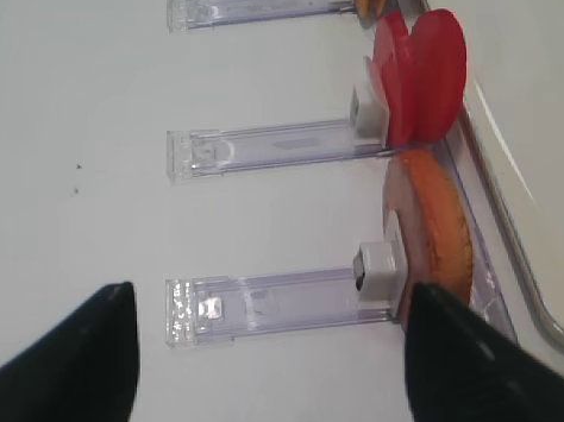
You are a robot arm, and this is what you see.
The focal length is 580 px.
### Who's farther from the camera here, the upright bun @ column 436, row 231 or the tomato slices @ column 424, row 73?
Farther: the tomato slices

